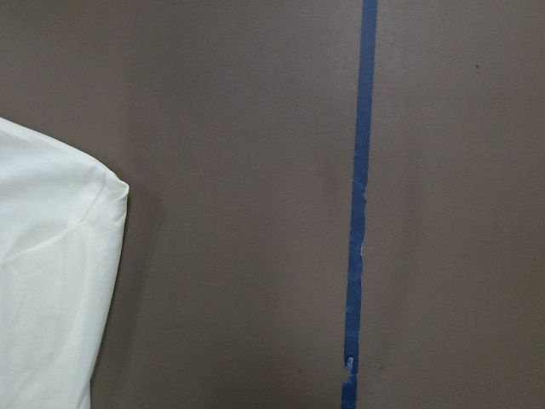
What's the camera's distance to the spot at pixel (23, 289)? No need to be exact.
11 in
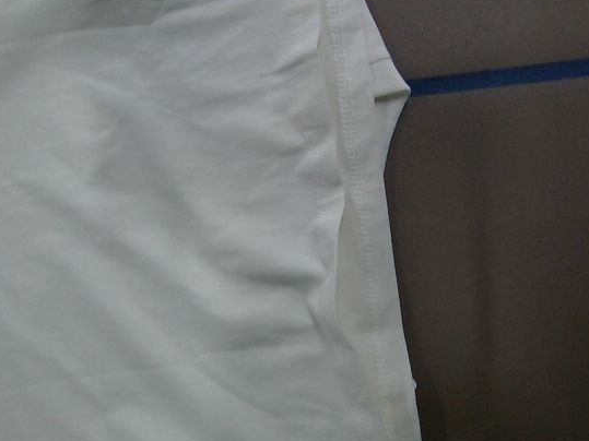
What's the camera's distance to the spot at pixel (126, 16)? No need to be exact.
12 in
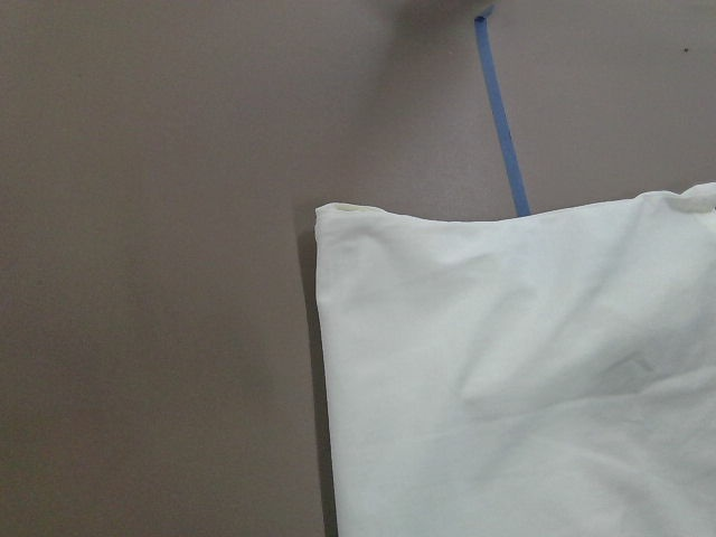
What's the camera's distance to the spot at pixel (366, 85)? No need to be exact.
14 in
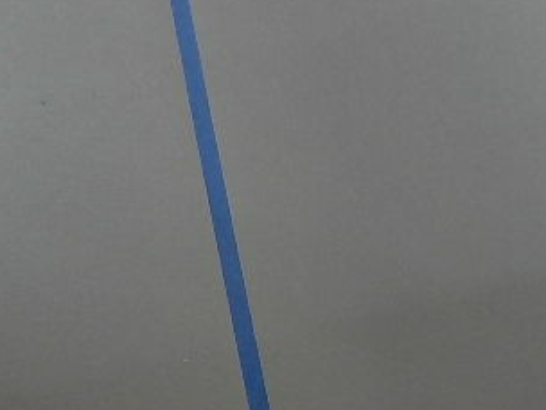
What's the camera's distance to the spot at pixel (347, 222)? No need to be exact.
17 in
